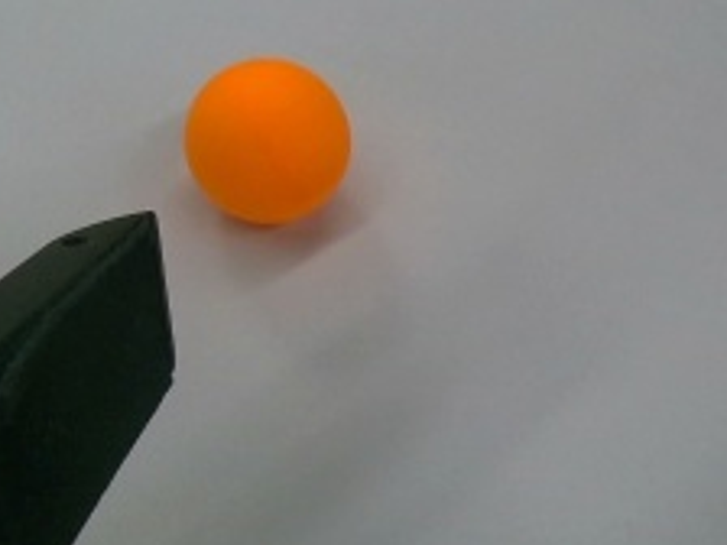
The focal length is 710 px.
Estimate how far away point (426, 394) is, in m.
0.166
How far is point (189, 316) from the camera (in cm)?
16.8
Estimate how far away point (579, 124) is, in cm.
22.4
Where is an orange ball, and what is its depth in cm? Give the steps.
Location: (267, 131)
Endpoints: (186, 141), (348, 141)
Span in the image = 348 - 186 = 162 px
True span: about 3.8 cm
Depth = focal length * true span / span in the image = 710 * 3.8 / 162 = 16.7 cm
